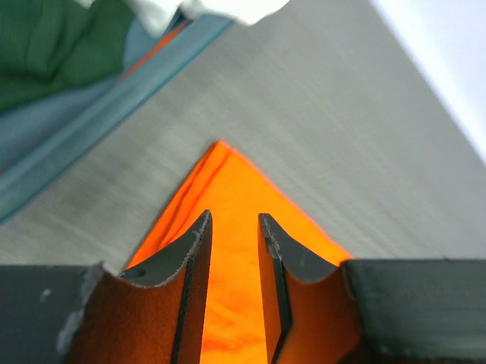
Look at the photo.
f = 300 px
Vertical direction of the white cloth near (156, 14) from the orange cloth near (223, 183) in the frame: up
the white cloth near (156, 14) is the destination; in depth from the camera, the orange cloth near (223, 183) goes closer
Looking at the white cloth near (156, 14), you'd find the gripper off to the right in this shot.
Horizontal side of the orange cloth near (223, 183) where the fingertips appear: right
